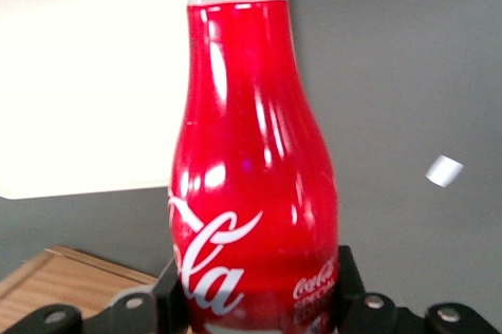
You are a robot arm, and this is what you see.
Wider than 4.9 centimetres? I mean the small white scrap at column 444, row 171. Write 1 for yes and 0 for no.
0
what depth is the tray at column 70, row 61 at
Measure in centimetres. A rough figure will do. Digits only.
42
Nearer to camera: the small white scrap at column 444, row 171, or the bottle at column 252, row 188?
bottle
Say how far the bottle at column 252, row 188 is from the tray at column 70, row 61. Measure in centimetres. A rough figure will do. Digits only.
41
